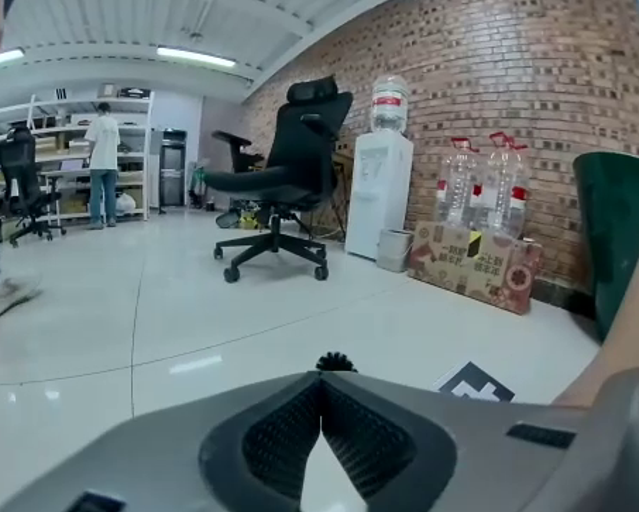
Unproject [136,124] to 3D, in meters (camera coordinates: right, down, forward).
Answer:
(-2.712, -1.984, 2.269)

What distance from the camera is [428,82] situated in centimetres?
123.6

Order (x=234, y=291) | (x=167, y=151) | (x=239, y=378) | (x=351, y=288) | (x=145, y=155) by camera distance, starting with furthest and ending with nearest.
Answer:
(x=167, y=151) > (x=145, y=155) > (x=351, y=288) > (x=234, y=291) > (x=239, y=378)

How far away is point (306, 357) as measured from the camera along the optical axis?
0.454 m

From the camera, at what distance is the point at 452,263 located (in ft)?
3.102

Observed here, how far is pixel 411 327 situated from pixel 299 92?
1.455 m

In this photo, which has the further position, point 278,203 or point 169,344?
point 278,203

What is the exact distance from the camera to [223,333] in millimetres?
502

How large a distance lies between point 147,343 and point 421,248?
1.189 m

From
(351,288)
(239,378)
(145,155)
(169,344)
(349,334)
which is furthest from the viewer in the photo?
(145,155)

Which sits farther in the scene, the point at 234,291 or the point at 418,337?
the point at 234,291

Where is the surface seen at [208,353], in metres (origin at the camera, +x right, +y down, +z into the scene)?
(-0.252, 0.220, 0.420)

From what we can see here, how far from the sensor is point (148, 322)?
1.590 feet

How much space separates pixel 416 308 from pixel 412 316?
0.084 metres

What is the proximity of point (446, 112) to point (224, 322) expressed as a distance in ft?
5.839

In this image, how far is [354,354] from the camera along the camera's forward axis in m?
0.476

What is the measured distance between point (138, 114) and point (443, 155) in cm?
413.8

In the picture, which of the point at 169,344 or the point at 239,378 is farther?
the point at 169,344

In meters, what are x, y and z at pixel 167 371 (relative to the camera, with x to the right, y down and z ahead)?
(-0.309, 0.234, 0.341)

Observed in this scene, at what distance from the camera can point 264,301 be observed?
70.8 centimetres

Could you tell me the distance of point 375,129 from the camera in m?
1.345

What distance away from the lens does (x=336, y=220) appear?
6.953 ft

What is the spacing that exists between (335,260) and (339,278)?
14.39 inches
